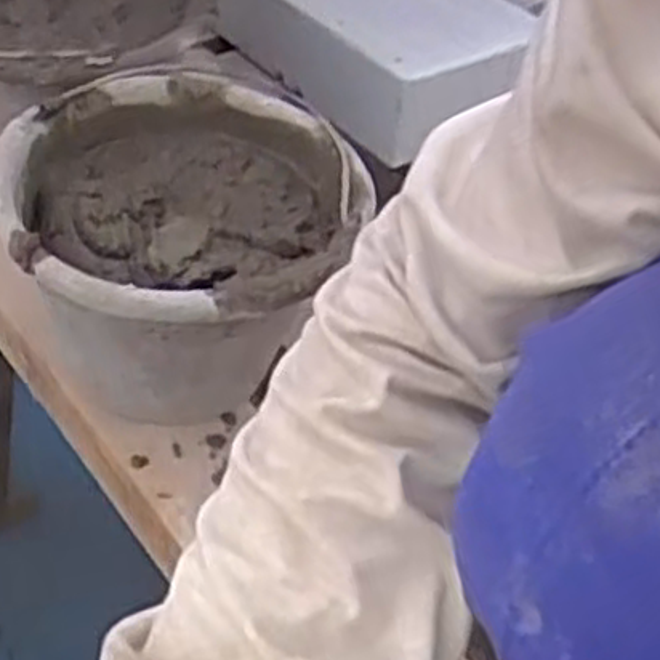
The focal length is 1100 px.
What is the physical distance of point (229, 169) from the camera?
2.557 ft

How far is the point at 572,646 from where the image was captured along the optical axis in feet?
0.820

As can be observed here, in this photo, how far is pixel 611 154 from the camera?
27.5cm

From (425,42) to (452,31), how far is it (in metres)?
0.036

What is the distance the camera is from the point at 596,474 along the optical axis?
0.788ft

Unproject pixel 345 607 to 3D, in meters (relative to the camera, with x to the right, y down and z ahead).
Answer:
(0.004, 0.082, 0.341)

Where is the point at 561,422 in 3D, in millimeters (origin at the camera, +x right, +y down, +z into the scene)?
(49, 19, 252)

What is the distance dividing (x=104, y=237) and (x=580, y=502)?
489mm

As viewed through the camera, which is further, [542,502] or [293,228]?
[293,228]

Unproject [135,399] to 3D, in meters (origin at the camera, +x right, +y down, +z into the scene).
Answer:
(-0.129, 0.046, 0.725)

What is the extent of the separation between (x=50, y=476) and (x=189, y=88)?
1.765m

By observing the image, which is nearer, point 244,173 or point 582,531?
point 582,531

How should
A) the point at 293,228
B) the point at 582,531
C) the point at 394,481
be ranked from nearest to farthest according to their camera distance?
the point at 582,531, the point at 394,481, the point at 293,228

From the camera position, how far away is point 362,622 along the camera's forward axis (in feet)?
1.120

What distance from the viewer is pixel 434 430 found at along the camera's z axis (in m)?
0.352

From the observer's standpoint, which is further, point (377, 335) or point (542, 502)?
point (377, 335)

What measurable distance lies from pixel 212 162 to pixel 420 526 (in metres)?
0.479

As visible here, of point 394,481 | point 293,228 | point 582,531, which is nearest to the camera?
point 582,531

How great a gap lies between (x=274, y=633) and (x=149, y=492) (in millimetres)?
396

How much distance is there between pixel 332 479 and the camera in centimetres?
34.7

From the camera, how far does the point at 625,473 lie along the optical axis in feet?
0.774

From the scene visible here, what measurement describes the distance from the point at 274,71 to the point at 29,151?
1.593ft

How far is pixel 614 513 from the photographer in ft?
0.776
